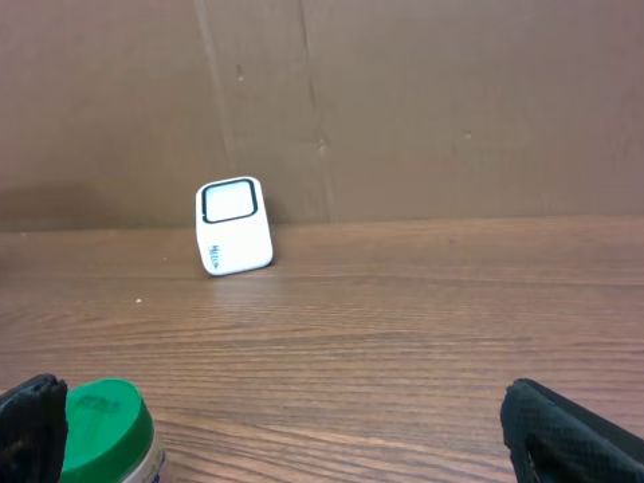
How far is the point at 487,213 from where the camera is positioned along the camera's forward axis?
1.967ft

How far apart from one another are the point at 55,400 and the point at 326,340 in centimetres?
33.1

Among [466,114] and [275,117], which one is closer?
[466,114]

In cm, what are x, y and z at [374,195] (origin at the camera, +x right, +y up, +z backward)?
(7.4, 6.6, -62.5)

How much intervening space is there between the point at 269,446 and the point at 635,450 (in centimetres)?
27.9

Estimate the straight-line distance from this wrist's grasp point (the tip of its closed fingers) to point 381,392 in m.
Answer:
0.27

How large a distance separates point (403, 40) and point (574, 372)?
40.1 centimetres

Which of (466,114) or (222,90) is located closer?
(466,114)

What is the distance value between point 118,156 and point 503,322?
24.57 inches

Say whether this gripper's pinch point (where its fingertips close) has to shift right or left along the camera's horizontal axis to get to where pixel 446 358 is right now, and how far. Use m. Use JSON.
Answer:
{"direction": "right", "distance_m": 0.108}

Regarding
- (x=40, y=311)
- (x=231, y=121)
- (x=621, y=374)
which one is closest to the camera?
(x=621, y=374)

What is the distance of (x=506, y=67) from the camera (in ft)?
1.70

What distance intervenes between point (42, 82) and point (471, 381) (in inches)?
29.76

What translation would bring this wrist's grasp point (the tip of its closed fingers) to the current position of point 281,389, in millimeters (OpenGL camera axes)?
(-28, -88, -262)

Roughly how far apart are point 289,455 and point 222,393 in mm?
88

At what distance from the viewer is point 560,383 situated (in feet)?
1.09

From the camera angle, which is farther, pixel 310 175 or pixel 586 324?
pixel 310 175

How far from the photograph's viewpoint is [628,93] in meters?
0.50

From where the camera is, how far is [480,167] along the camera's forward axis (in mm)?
574

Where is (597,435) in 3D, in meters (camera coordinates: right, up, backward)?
(0.043, -0.031, -0.071)

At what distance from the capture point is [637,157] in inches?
20.76

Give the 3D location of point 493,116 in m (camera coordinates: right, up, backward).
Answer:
(0.209, 0.154, -0.544)

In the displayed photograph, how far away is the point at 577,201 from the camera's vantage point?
0.56 m

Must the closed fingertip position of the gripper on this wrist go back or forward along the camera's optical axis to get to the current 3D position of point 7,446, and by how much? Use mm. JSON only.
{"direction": "back", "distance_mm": 22}

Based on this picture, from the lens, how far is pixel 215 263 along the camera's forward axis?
1.762ft

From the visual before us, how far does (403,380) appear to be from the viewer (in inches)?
13.82

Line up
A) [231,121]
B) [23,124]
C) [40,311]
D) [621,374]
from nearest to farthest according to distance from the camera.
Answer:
1. [621,374]
2. [40,311]
3. [231,121]
4. [23,124]
